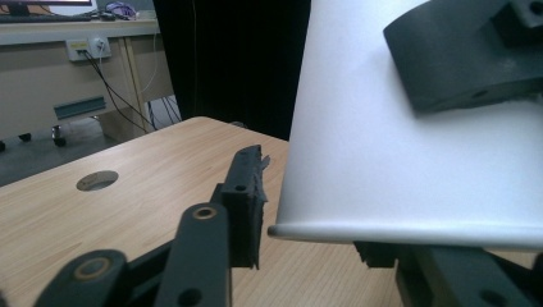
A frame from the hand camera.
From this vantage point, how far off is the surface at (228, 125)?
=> About 21.2 inches
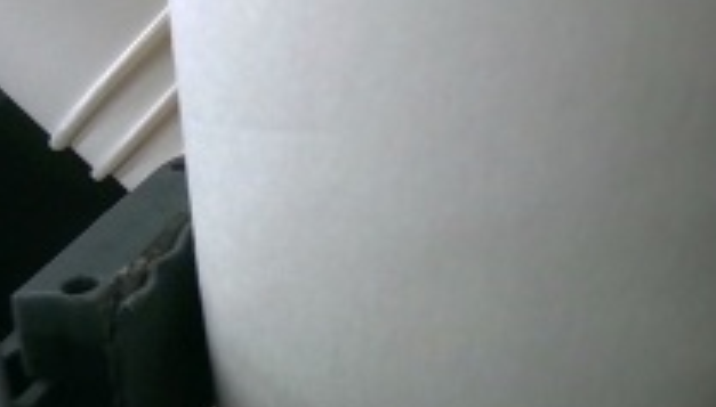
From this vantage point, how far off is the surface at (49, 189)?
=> About 54.4 inches
